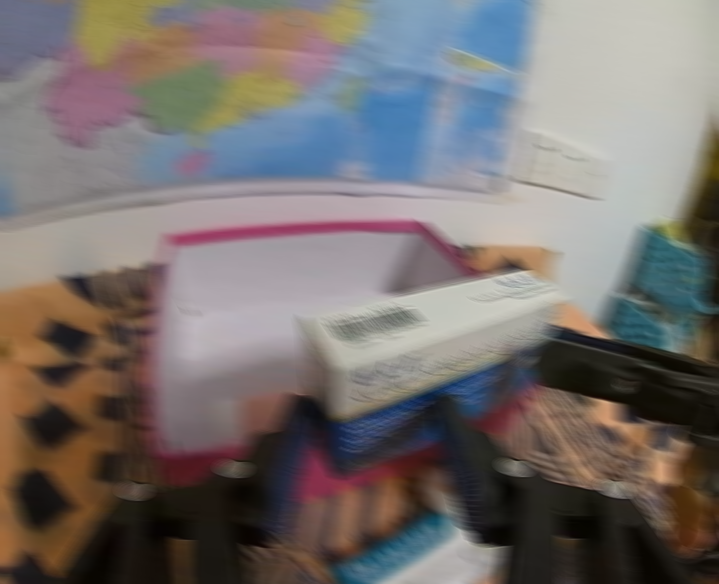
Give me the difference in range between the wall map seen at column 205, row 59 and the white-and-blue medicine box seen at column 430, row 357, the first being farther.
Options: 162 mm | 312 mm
162 mm
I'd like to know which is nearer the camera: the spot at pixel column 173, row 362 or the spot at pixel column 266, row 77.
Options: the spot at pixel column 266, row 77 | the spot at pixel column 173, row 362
the spot at pixel column 173, row 362
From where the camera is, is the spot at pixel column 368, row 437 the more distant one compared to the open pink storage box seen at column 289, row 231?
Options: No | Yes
No
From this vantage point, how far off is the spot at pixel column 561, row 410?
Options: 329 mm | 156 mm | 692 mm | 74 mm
329 mm
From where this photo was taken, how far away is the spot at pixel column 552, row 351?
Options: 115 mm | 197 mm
115 mm
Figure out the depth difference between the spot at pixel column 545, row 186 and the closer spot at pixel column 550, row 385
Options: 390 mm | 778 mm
390 mm
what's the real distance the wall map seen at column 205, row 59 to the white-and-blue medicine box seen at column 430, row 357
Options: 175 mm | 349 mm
349 mm
